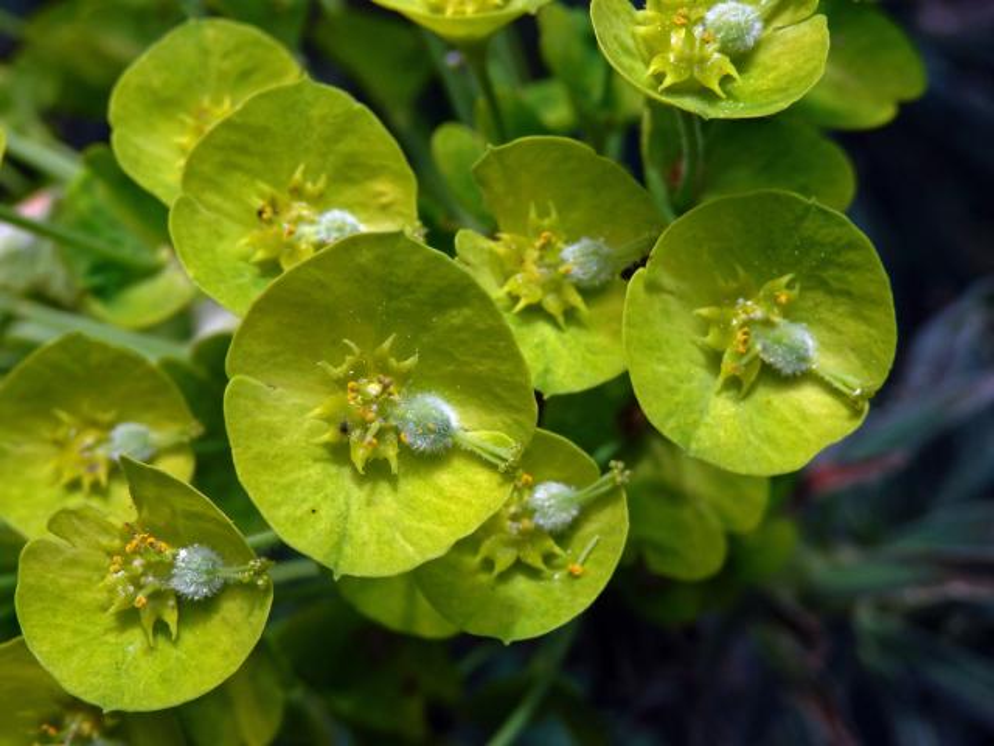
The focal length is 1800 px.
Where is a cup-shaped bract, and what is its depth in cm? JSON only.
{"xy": [362, 395], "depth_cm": 11.7}
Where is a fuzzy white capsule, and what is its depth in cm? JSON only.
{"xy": [331, 227], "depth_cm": 12.5}
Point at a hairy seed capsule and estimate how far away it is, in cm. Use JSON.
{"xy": [426, 423], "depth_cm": 11.7}
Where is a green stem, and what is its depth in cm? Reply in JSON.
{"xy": [690, 160], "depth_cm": 12.5}
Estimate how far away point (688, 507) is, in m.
0.135
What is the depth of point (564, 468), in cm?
12.1
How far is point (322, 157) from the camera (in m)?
0.126
